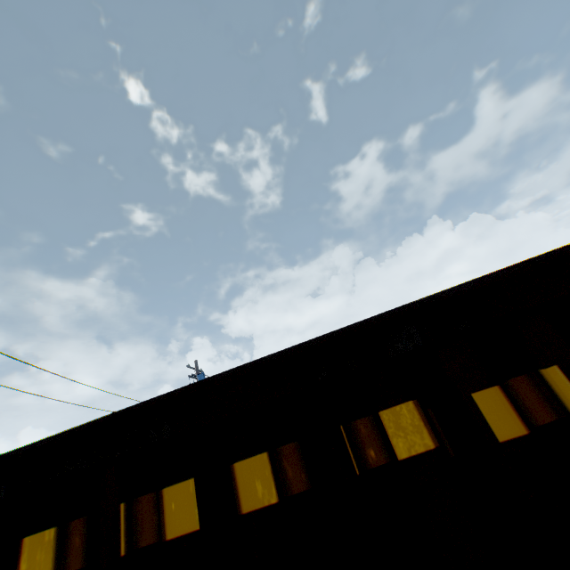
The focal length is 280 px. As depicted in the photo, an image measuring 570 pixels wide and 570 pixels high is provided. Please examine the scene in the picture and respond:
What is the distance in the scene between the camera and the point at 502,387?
3.34 feet

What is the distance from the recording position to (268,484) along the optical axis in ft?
3.38

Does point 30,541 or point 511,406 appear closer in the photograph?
point 511,406

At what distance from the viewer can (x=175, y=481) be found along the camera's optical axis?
1103 mm

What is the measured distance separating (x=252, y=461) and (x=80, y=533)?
0.74 metres

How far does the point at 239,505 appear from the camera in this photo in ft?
3.36

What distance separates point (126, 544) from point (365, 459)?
3.06ft

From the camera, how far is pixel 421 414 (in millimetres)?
1025

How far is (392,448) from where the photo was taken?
1003mm

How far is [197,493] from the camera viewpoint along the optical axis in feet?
3.51

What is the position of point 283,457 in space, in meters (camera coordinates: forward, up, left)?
(1.08, -0.65, 0.01)

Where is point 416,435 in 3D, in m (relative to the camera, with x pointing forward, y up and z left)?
(1.00, -0.53, -0.46)

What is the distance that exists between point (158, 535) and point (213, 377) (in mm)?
580

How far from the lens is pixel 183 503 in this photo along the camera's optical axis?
106 centimetres

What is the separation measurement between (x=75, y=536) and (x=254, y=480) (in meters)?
0.76

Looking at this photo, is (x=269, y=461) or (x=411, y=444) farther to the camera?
(x=269, y=461)

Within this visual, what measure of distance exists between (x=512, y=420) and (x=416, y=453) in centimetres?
34

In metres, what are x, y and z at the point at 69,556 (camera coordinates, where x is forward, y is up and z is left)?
(1.09, -1.03, 0.82)

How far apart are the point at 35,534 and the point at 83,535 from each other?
21 centimetres

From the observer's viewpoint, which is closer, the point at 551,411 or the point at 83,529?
the point at 551,411

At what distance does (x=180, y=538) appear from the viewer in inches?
40.1
